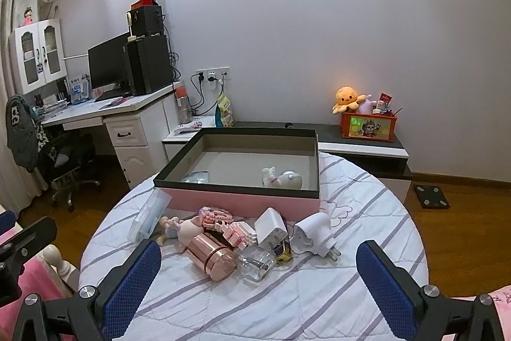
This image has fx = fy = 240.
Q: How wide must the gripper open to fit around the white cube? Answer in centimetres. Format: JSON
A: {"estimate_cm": 4}
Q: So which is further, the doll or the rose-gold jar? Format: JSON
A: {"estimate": "doll"}
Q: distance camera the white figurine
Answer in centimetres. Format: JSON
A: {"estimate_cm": 38}
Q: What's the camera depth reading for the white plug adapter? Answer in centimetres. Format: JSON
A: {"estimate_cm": 28}
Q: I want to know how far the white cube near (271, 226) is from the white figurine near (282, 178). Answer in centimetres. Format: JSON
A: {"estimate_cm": 10}
